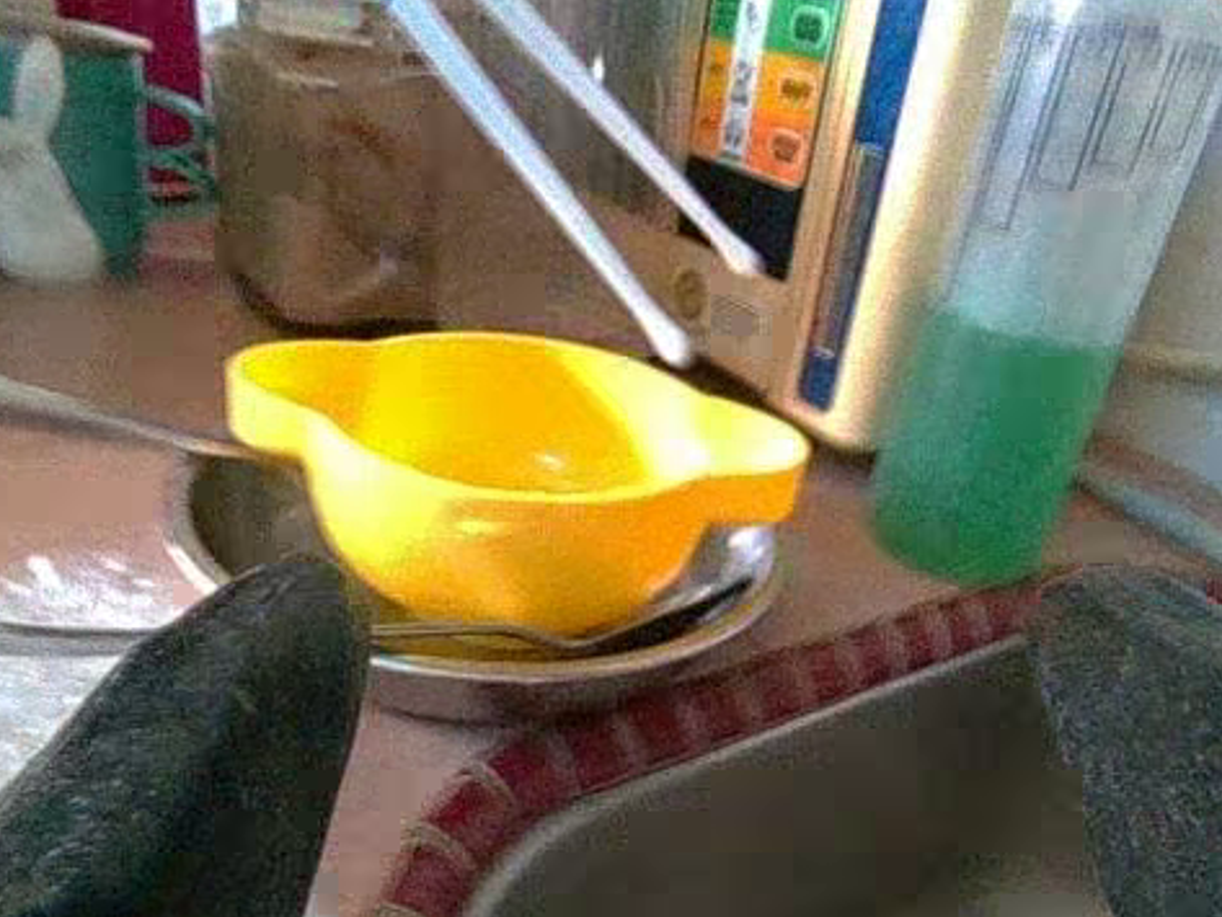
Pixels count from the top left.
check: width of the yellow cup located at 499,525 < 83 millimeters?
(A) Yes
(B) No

(B)

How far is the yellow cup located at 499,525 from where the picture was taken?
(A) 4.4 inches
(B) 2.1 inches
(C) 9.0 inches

(C)

